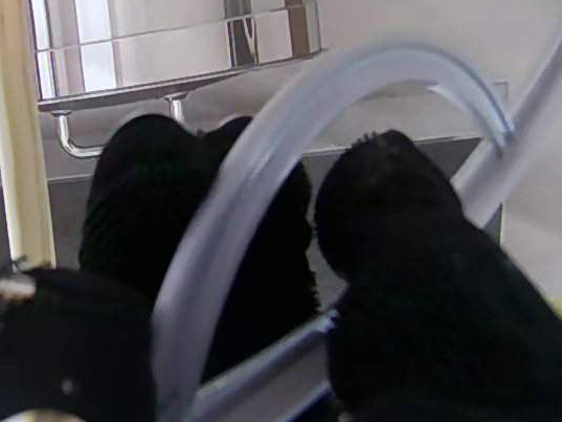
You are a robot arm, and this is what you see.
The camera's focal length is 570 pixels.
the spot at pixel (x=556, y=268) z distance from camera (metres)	0.429
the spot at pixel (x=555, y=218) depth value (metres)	0.423
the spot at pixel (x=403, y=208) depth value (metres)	0.087
